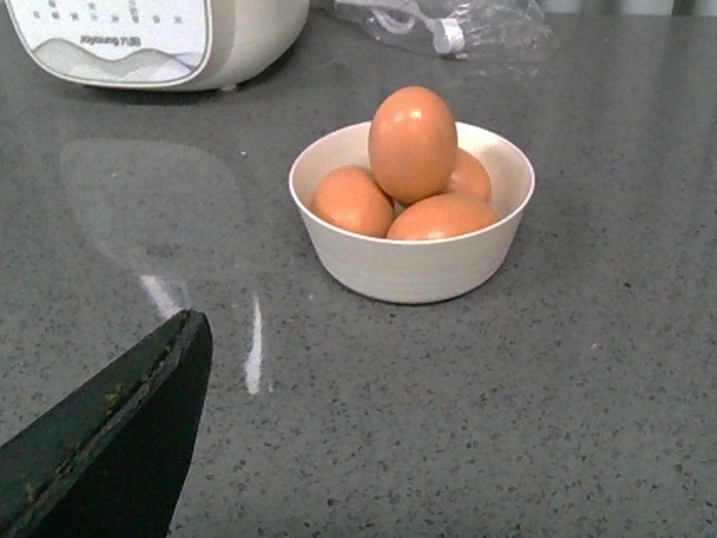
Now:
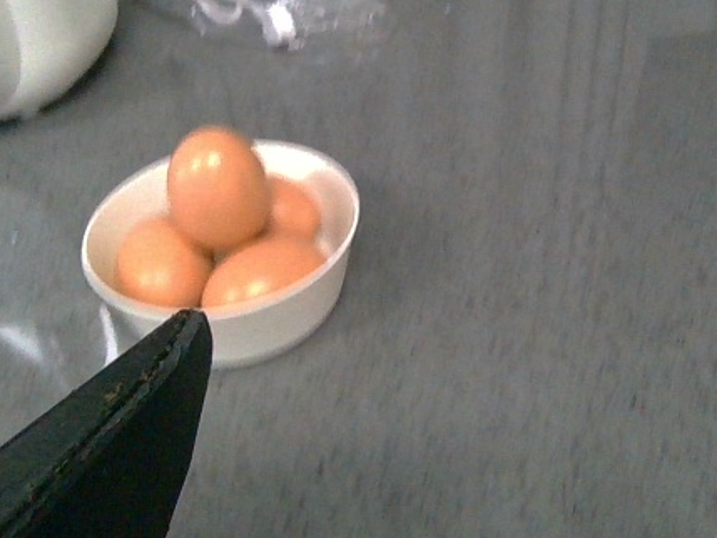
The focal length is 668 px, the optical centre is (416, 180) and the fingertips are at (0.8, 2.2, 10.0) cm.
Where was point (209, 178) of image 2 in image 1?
[410, 129]
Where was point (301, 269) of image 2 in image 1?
[477, 224]
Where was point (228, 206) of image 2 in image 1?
[422, 157]
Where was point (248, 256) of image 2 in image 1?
[430, 207]
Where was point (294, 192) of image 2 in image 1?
[472, 163]
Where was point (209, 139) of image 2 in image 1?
[413, 95]
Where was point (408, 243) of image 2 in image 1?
[568, 227]
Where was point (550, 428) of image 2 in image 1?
[708, 399]
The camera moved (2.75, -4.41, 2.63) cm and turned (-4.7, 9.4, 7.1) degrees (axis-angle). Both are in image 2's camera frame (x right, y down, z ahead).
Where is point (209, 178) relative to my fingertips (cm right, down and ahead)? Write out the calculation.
In image 1: (410, 129)
Lens distortion: small
Corrected for the turn = (410, 129) rotated by (4.7, -9.4, -7.1) degrees = (289, 80)
Shift in y = 80 - 178 = -98 px
Pixels from centre = 80 - 180 = -100 px
Depth = (focal length * move down - pixels from centre * move ahead) / shift = (668 * (-4.41) - (-100) * 2.63) / (-98) = (-2945.88 - (-263)) / (-98) = -2682.88 / (-98) = 27.4 cm
Right of the camera = (x - centre x) * depth / focal length = (209 - 416) * 27.4 / 668 = -8.5 cm
Down from the camera = (y - centre y) * depth / focal length = (178 - 180) * 27.4 / 668 = -0.1 cm
From the fingertips = (right, down, depth) - fingertips = (-8.5, -0.1, 27.4) - (0.8, 2.2, 10.0) = (-9.3, -2.3, 17.4) cm
Between the fingers? no
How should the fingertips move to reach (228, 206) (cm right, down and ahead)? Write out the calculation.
In image 1: (422, 157)
Lens distortion: small
Corrected for the turn = (422, 157) rotated by (4.7, -9.4, -7.1) degrees = (305, 108)
Shift in y = 108 - 206 = -98 px
Pixels from centre = 108 - 180 = -72 px
Depth = (focal length * move down - pixels from centre * move ahead) / shift = (668 * (-4.41) - (-72) * 2.63) / (-98) = (-2945.88 - (-189.36)) / (-98) = -2756.52 / (-98) = 28.1 cm
Right of the camera = (x - centre x) * depth / focal length = (228 - 416) * 28.1 / 668 = -7.9 cm
Down from the camera = (y - centre y) * depth / focal length = (206 - 180) * 28.1 / 668 = 1.1 cm
From the fingertips = (right, down, depth) - fingertips = (-7.9, 1.1, 28.1) - (0.8, 2.2, 10.0) = (-8.7, -1.1, 18.1) cm
Between the fingers? no
